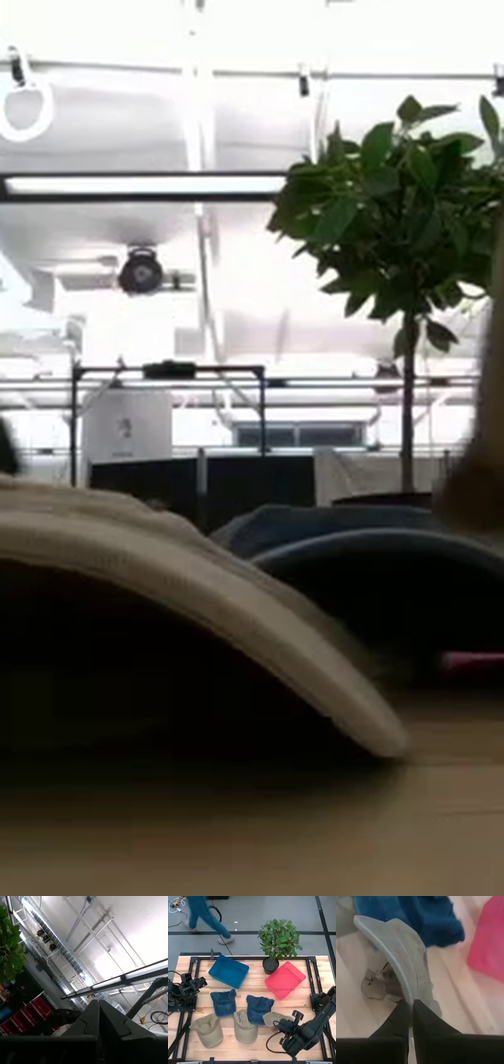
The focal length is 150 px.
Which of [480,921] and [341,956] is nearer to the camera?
[341,956]

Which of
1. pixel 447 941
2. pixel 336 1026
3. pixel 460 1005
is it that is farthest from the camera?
pixel 460 1005

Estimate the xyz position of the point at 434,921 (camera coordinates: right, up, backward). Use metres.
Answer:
(0.025, 0.106, -0.280)

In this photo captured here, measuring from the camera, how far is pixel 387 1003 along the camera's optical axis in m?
0.29

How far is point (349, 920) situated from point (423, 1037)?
0.870 ft

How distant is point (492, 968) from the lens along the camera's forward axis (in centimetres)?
37.2

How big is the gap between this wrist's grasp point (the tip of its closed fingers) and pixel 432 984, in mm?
218

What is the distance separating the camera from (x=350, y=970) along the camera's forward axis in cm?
26.9

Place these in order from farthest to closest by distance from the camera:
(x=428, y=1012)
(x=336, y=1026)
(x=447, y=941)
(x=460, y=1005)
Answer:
1. (x=460, y=1005)
2. (x=447, y=941)
3. (x=336, y=1026)
4. (x=428, y=1012)

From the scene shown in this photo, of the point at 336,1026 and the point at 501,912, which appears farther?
the point at 501,912

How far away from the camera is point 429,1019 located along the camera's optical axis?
0.248 ft

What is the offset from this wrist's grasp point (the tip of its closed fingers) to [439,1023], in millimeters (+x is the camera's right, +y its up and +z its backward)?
(17, -1, 37)

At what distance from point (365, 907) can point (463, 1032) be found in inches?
12.64

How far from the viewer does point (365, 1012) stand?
27.5 centimetres

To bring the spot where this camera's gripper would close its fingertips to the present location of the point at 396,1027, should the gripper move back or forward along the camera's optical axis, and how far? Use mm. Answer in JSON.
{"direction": "back", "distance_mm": 45}

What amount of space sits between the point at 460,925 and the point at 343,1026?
0.29m

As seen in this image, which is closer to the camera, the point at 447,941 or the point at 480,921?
the point at 447,941

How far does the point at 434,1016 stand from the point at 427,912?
0.25m

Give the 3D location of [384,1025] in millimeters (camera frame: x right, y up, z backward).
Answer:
(-16, -20, -65)

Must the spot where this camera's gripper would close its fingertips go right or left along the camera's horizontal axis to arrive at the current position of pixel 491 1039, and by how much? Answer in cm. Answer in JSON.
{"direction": "right", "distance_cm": 2.5}

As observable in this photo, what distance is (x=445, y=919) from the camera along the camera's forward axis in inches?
11.40

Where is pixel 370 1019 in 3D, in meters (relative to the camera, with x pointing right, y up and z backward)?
(-0.094, -0.077, -0.278)

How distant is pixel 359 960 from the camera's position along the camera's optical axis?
0.28 m

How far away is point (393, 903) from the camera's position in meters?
0.26

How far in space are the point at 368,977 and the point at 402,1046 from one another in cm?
26.0

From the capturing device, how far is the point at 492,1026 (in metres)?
0.38

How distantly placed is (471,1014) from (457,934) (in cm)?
17.9
